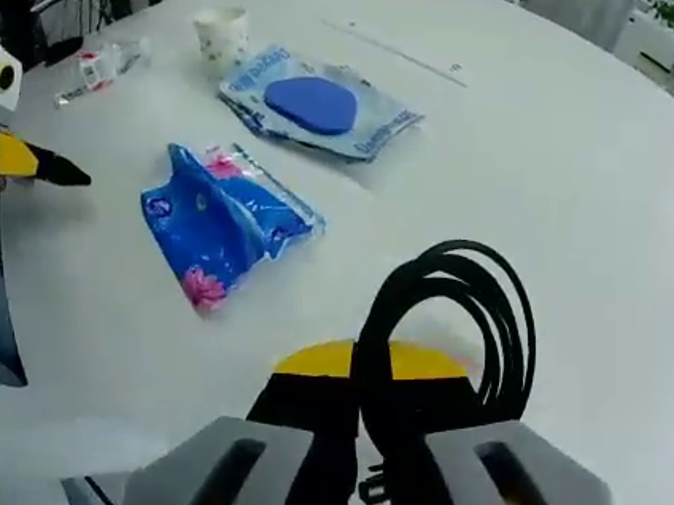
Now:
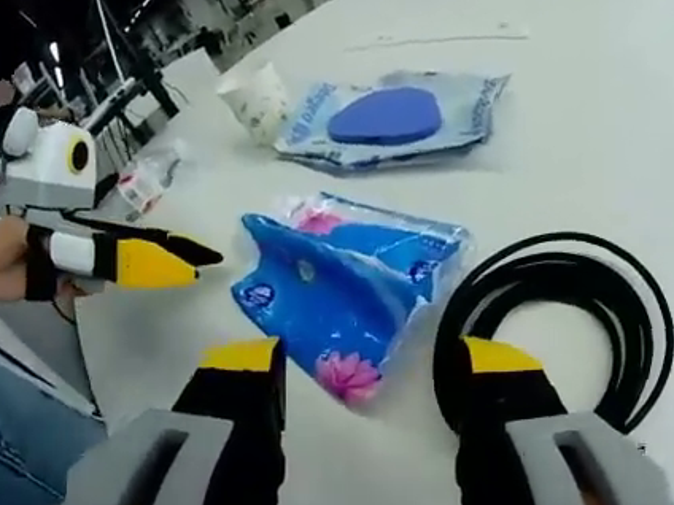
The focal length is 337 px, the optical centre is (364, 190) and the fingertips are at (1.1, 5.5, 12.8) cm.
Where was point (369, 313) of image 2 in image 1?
[233, 251]
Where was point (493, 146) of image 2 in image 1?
[375, 167]
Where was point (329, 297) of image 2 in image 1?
[210, 229]
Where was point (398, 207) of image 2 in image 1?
[284, 180]
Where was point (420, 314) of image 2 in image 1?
[262, 264]
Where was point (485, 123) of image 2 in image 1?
[376, 148]
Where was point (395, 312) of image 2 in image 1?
[249, 256]
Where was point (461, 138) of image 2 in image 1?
[352, 151]
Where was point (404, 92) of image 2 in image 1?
[337, 89]
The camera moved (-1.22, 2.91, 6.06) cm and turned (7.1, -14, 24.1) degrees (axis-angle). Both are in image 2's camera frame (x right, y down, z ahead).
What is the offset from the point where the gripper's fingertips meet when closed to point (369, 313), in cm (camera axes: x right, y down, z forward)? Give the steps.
Same point in image 1: (233, 251)
Lens distortion: too large to triangulate
Depth by eye ≈ 16.2 cm
Right of the camera ≈ 0.3 cm
Down from the camera ≈ 6.3 cm
Offset = (right, down, depth) - fingertips = (0.3, 6.3, 16.2) - (1.1, 5.5, 12.8) = (-0.8, 0.8, 3.4) cm
Would the fingertips close on that exact spot? no
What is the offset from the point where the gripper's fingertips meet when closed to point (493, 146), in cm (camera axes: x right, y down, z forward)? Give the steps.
Same point in image 1: (375, 167)
Lens distortion: small
Without the rotation = (375, 167) rotated by (-7.1, 14, -24.1) degrees = (455, 188)
Disparity in y = 188 - 146 = 42 px
Pixels from centre = 188 - 190 = -2 px
Depth = (focal length × move down - pixels from centre × move ahead) / disparity = (337 × 2.91 - (-2) × 6.06) / 42 = (980.67 - (-12.12)) / 42 = 992.79 / 42 = 23.6 cm
Right of the camera ≈ 9.6 cm
Down from the camera ≈ -3.2 cm
Offset = (right, down, depth) - fingertips = (9.6, -3.2, 23.6) - (1.1, 5.5, 12.8) = (8.5, -8.7, 10.8) cm
Would the fingertips close on that exact spot? no
